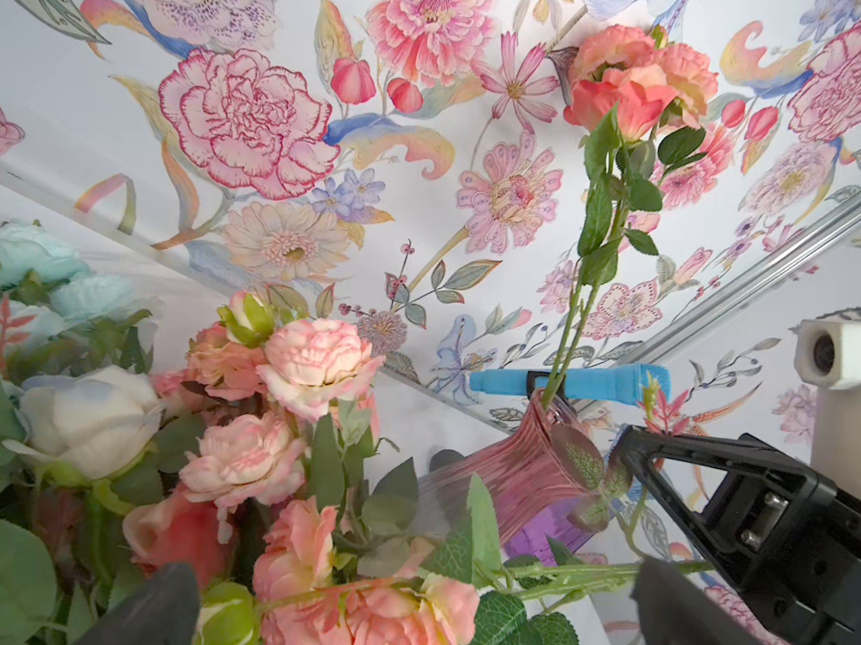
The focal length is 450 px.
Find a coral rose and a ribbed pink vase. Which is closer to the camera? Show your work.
Coral rose: pixel (323, 365), depth ≈ 27.3 cm
Ribbed pink vase: pixel (525, 478), depth ≈ 37.3 cm
Comparison: 27.3 < 37.3
Answer: coral rose
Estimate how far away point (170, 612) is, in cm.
8.6
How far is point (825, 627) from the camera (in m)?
0.191
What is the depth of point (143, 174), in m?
0.437
